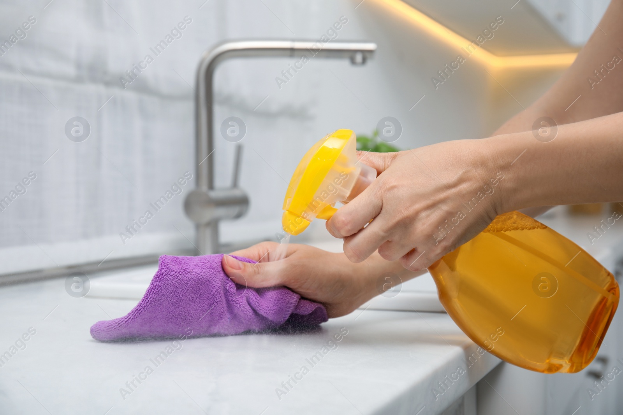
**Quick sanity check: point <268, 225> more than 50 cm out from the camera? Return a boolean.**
true

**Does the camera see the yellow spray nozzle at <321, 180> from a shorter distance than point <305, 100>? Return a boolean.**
true

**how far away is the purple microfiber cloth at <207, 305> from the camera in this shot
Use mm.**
about 560 mm

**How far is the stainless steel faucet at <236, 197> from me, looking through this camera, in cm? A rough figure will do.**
about 97 cm

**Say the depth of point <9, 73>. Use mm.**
about 752 mm

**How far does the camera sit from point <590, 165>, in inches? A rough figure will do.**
about 20 in

